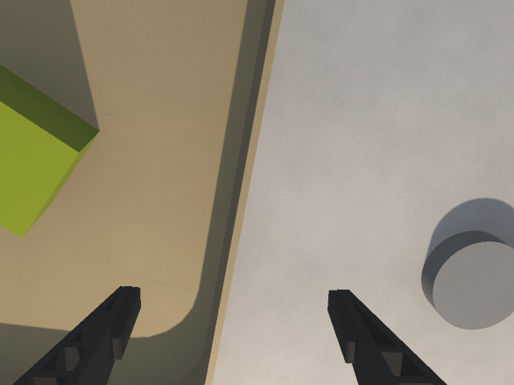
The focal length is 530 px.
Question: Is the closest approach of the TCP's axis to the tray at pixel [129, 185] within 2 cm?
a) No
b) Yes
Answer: a)

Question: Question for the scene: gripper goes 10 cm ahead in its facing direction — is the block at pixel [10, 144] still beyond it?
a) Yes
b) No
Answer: b)

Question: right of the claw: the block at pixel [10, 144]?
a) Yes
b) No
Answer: b)

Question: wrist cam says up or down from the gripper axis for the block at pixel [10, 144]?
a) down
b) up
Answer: b)

